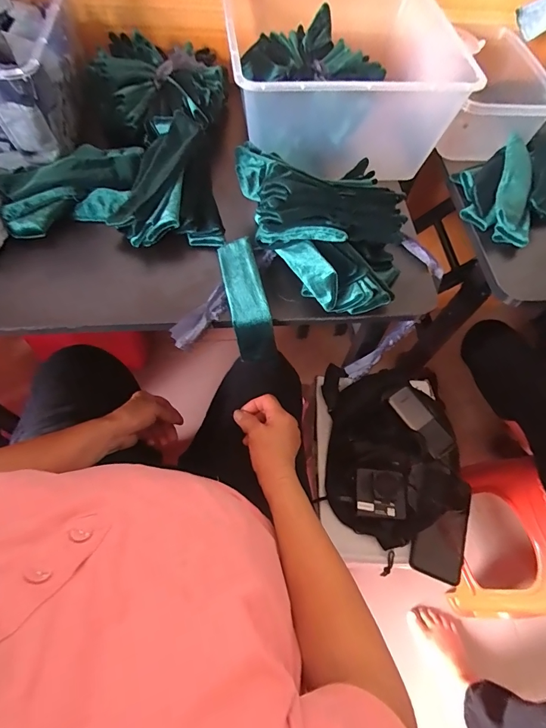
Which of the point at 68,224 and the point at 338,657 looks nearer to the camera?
the point at 338,657

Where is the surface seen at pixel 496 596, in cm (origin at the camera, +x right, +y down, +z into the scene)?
(47.9, 49.7, 80.7)

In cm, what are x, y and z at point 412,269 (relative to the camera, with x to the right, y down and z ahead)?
(18.4, -12.4, 49.6)

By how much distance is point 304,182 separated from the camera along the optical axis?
0.41m

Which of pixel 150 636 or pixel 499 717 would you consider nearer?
pixel 150 636

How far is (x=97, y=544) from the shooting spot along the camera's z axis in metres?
0.25

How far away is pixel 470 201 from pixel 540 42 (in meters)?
0.37

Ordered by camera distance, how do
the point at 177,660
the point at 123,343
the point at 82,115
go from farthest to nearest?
the point at 123,343 → the point at 82,115 → the point at 177,660

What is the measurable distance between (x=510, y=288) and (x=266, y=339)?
0.33 m

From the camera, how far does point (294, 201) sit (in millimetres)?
406

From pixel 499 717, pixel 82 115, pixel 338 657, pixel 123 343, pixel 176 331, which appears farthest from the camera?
pixel 123 343

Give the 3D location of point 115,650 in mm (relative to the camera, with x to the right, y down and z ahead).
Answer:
(-77, 142, 186)

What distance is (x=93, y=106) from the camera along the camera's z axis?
528 millimetres

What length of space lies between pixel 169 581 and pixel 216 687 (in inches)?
2.74

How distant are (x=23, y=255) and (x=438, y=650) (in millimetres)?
1152

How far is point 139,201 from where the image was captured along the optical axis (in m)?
0.47

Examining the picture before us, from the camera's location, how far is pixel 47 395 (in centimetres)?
61.0

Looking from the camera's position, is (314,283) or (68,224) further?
(68,224)

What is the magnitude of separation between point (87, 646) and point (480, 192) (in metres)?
0.63

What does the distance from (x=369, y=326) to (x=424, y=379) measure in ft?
0.64

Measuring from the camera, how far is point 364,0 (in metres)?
0.59

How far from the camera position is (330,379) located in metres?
0.73

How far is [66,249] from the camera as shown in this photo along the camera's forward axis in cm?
48.4
